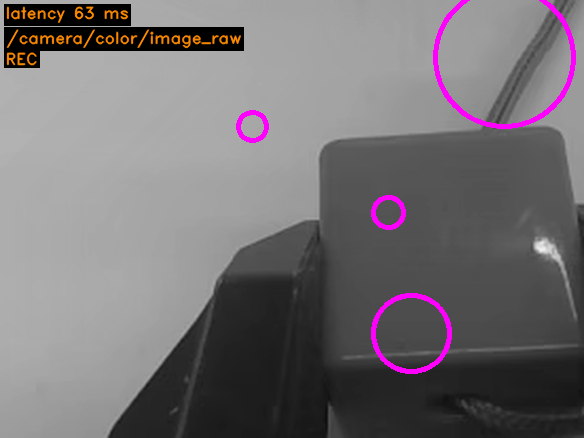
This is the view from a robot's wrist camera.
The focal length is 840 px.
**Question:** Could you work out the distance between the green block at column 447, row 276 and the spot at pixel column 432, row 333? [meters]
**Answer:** 0.006

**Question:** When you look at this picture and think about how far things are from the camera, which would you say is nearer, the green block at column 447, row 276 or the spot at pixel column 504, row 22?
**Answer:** green block at column 447, row 276

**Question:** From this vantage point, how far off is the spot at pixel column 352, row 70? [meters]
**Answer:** 0.133

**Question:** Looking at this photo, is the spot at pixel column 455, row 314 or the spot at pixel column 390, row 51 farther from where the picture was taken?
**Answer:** spot at pixel column 390, row 51

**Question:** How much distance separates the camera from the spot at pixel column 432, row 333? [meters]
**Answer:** 0.081

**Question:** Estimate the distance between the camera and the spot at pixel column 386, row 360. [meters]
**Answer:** 0.081

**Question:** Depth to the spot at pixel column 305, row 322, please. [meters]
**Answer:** 0.077

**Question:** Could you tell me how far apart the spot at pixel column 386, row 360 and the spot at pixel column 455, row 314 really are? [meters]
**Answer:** 0.008

